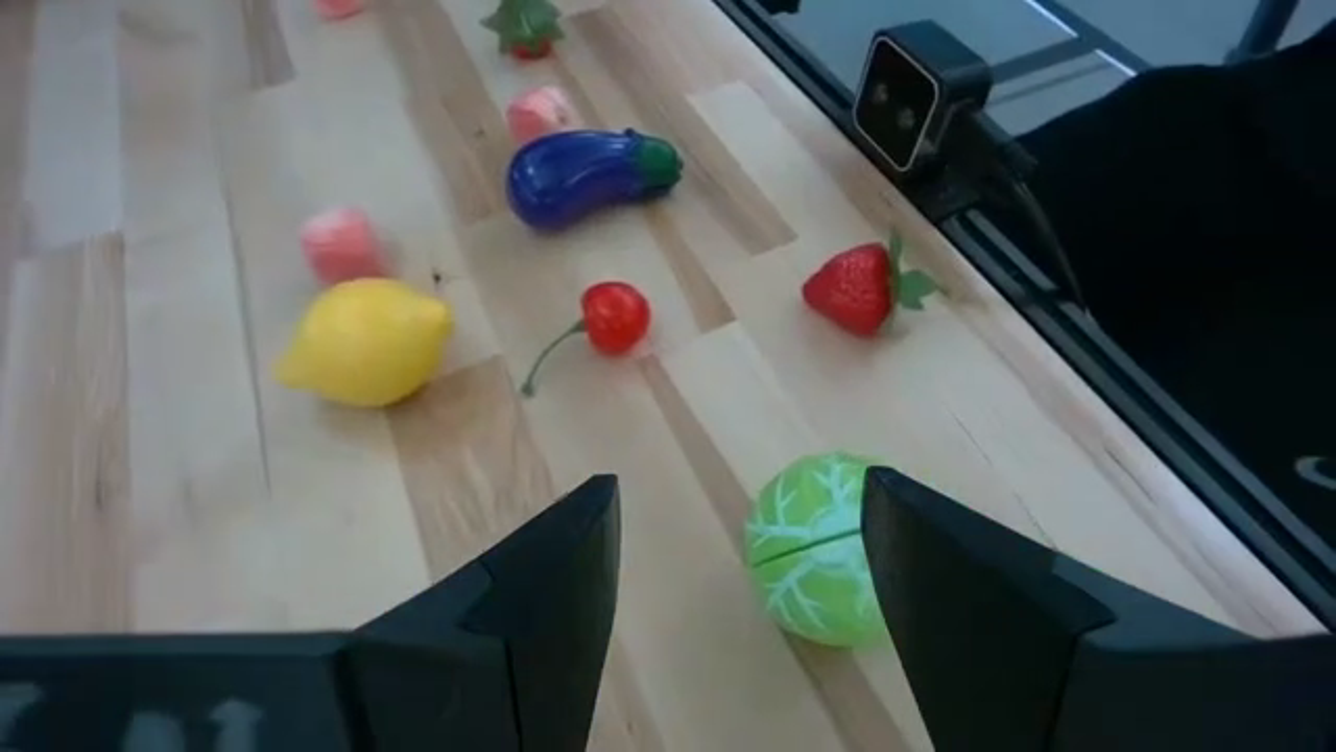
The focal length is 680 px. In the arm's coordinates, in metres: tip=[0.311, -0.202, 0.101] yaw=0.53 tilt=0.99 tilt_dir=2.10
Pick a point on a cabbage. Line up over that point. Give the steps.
Cabbage: at (817, 575)
Spot straight below the gripper: (715, 672)
Gap right in the picture ~ 0.025 m
Gap up in the picture ~ 0.013 m
Picture right, in the arm's axes = (cos(yaw), sin(yaw)) = (cos(0.53), sin(0.53)) = (0.863, 0.506)
Picture up, in the arm's axes = (-sin(yaw), cos(yaw)) = (-0.506, 0.863)
Move = gap right * picture right + gap up * picture up = 0.025 * (0.863, 0.506) + 0.013 * (-0.506, 0.863) = (0.015, 0.024) m
Target = tip + move = (0.311, -0.202) + (0.015, 0.024) = (0.326, -0.178) m
Distance to move = sqrt(0.015**2 + 0.024**2) = 0.028 m
Lined up already (within 0.02 m)? 0.028 >= 0.02, so no
